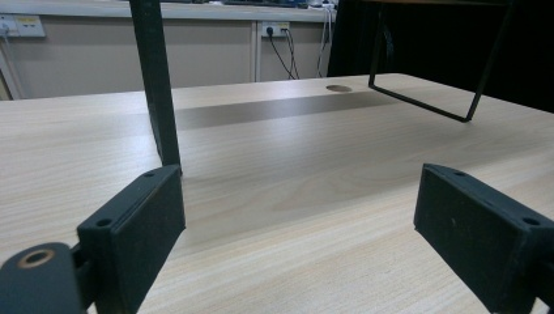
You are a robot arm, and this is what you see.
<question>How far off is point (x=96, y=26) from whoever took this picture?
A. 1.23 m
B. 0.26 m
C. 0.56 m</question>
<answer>A</answer>
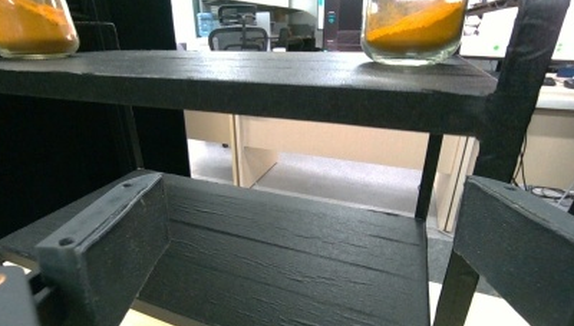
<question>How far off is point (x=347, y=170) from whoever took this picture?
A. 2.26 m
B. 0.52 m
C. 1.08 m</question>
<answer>A</answer>
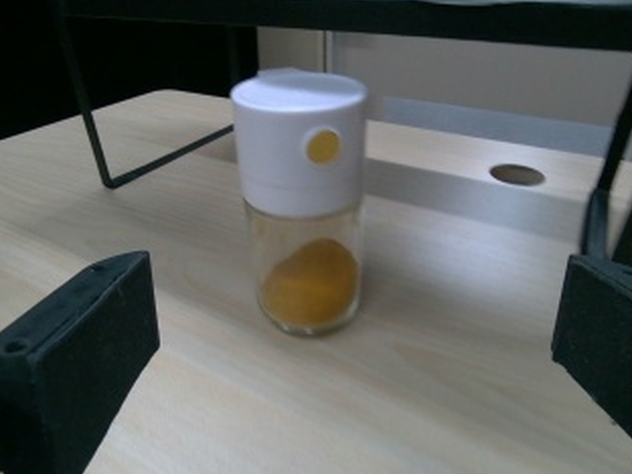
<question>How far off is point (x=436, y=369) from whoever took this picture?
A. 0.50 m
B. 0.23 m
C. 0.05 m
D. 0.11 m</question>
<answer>B</answer>
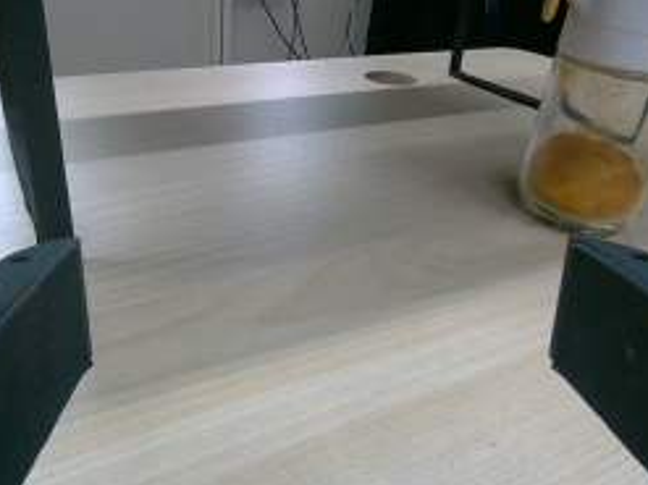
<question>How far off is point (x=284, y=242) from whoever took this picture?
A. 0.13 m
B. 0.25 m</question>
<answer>B</answer>
